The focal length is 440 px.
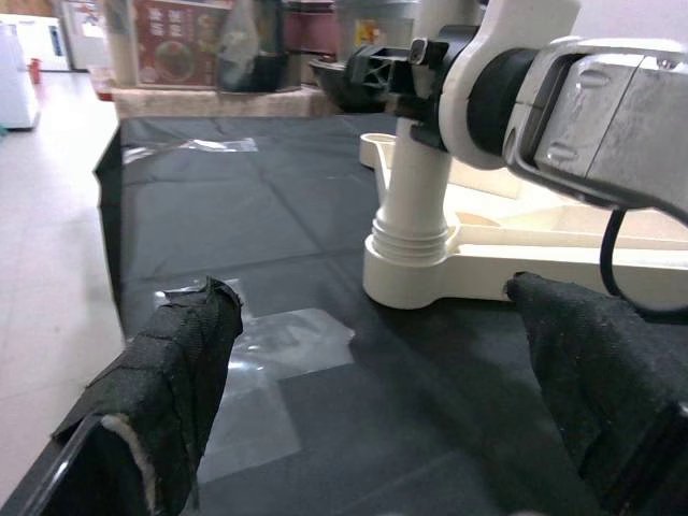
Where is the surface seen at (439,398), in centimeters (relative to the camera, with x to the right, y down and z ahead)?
(4.7, 6.6, 21.3)

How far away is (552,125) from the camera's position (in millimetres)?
154

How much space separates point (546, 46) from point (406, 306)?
160mm

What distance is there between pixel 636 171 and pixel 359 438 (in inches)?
5.70

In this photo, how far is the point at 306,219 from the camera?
1.252 ft

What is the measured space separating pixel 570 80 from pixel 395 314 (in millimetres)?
162

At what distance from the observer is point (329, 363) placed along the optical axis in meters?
0.229

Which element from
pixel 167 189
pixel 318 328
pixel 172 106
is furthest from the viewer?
pixel 172 106

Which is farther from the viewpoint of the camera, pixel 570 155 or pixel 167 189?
pixel 167 189

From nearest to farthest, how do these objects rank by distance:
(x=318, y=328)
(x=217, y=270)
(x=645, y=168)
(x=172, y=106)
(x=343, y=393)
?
(x=645, y=168) < (x=343, y=393) < (x=318, y=328) < (x=217, y=270) < (x=172, y=106)

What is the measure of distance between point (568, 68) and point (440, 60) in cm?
6.5

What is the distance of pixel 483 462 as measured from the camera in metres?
0.183

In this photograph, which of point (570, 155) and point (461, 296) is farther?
point (461, 296)

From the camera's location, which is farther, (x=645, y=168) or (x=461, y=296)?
(x=461, y=296)

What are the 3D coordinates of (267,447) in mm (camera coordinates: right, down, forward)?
(-31, 77, 184)

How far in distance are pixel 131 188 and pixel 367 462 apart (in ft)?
1.193

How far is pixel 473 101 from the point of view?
182mm

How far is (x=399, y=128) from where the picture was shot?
239mm

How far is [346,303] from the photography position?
27.5 centimetres

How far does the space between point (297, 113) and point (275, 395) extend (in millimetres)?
1096

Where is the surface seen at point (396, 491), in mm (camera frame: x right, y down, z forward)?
(21, 89, 170)

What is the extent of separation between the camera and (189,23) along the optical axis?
1019 millimetres

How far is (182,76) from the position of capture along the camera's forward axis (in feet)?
3.515
